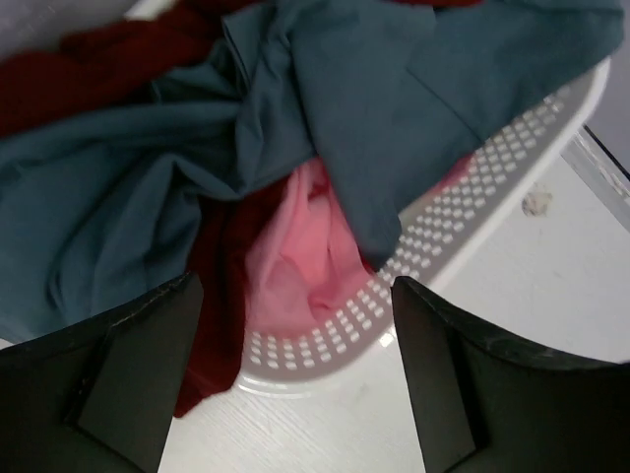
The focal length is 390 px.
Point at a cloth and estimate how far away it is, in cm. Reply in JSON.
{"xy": [305, 265], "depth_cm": 28.0}
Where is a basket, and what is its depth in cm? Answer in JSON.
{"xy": [447, 226], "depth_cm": 27.5}
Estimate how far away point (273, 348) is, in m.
0.256
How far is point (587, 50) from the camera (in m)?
0.260
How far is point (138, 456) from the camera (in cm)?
9.9
